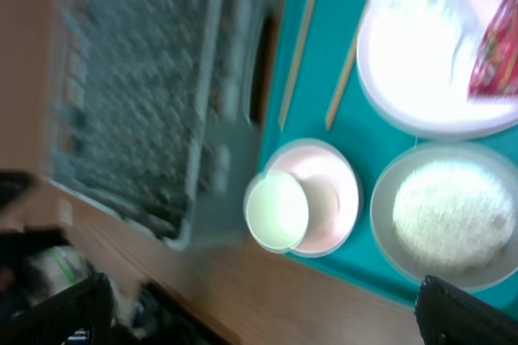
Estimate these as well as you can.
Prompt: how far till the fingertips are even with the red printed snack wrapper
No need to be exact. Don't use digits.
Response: Twenty centimetres.

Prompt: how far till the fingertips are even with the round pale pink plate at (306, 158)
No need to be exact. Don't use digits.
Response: Twenty-six centimetres.

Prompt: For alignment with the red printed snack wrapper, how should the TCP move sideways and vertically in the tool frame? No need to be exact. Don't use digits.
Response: Right by twenty-one centimetres; up by five centimetres.

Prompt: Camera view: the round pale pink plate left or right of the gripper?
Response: Right.

